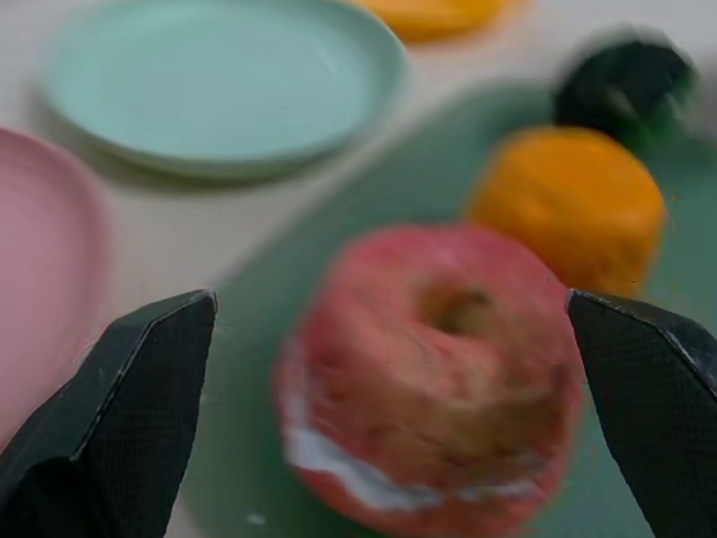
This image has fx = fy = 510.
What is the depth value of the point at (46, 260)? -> 18.6 cm
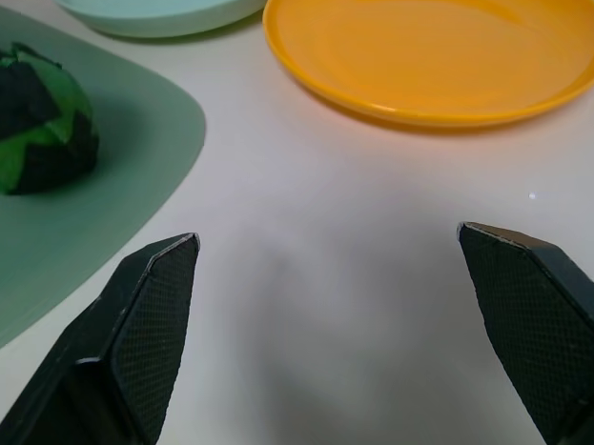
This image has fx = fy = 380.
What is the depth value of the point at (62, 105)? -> 15.1 cm
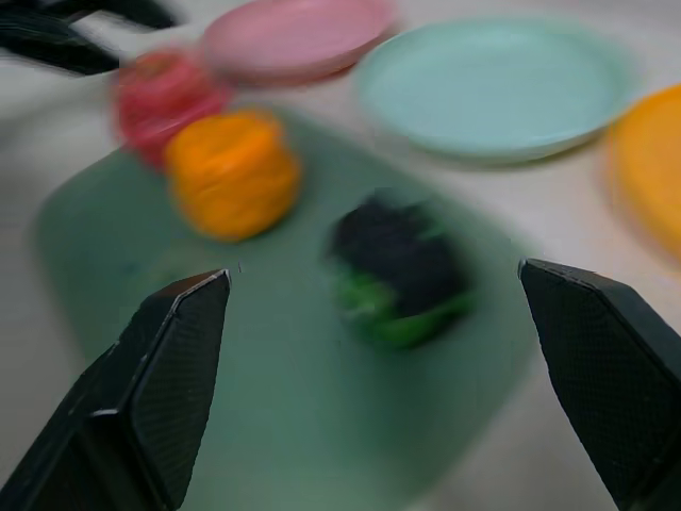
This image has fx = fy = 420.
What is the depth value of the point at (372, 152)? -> 28.2 cm
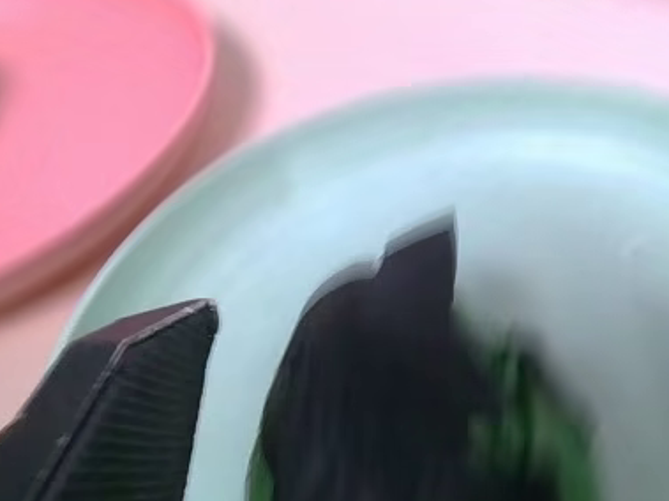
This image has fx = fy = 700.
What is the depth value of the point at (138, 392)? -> 7.6 cm
